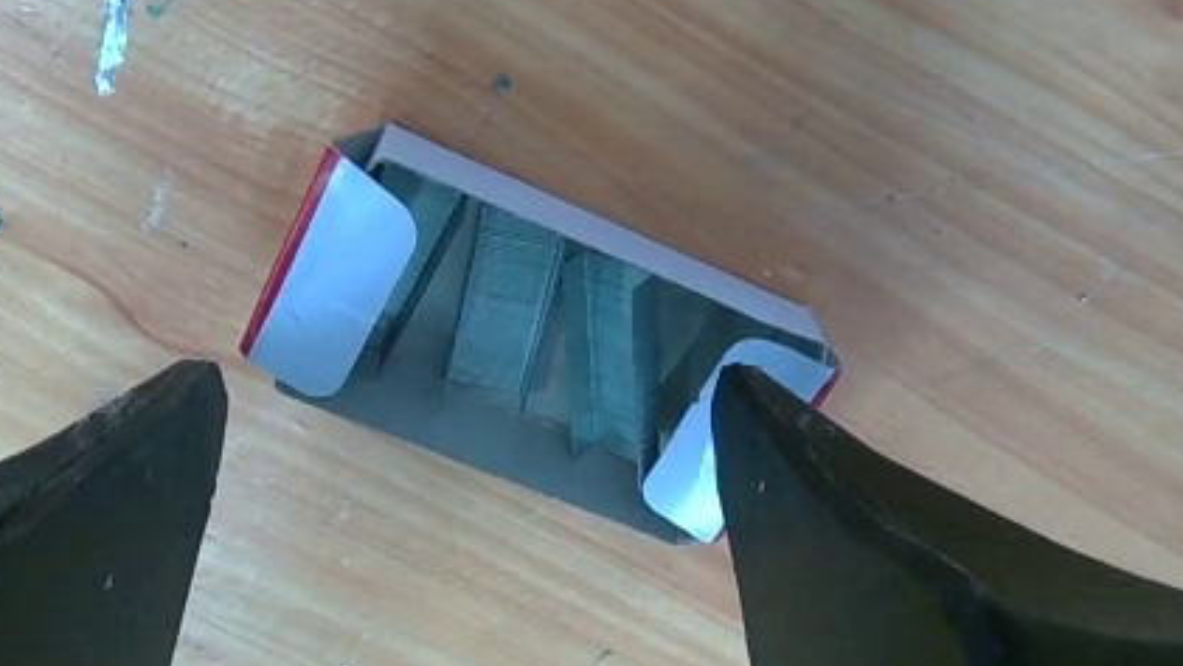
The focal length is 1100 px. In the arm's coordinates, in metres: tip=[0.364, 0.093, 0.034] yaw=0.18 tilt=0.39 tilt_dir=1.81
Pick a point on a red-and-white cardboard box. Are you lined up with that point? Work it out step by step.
Red-and-white cardboard box: at (355, 237)
Spot straight below the gripper: (467, 362)
Gap right in the picture ≈ -0.013 m
Gap up in the picture ≈ 0.025 m
Picture right, in the arm's axes = (cos(yaw), sin(yaw)) = (cos(0.18), sin(0.18)) = (0.984, 0.179)
Picture up, in the arm's axes = (-sin(yaw), cos(yaw)) = (-0.179, 0.984)
Move = gap right × picture right + gap up × picture up = -0.013 × (0.984, 0.179) + 0.025 × (-0.179, 0.984) = (-0.017, 0.022) m
New position = tip + move = (0.364, 0.093) + (-0.017, 0.022) = (0.347, 0.115) m
Distance to move = √((-0.017)² + 0.022²) = 0.028 m
Lined up (within 0.02 m)? 0.028 ≥ 0.02, so no
